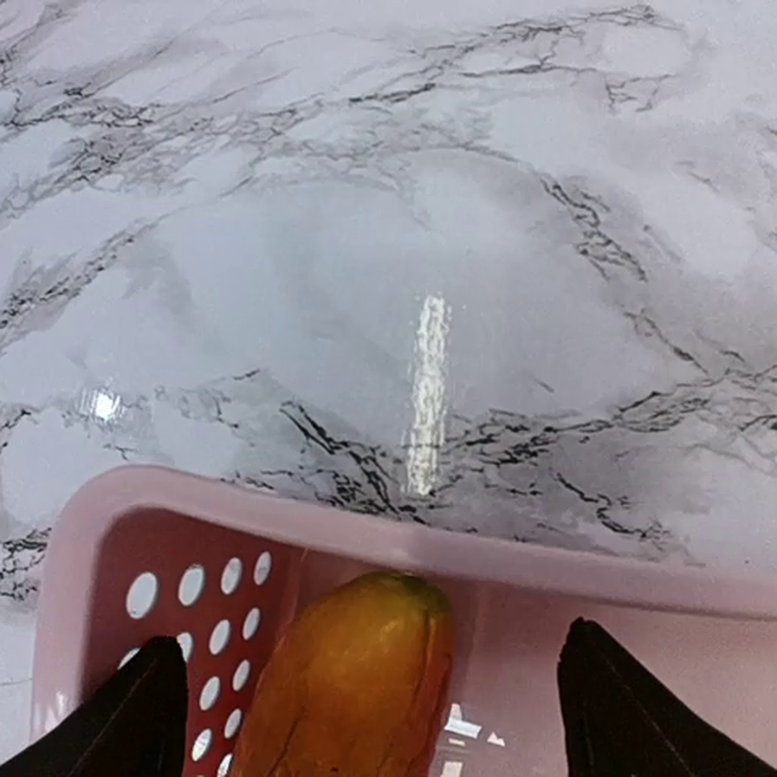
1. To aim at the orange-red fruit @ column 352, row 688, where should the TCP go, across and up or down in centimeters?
Left 0.3 centimetres, then down 1.3 centimetres.
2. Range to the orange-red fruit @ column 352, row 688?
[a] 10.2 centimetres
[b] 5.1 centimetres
a
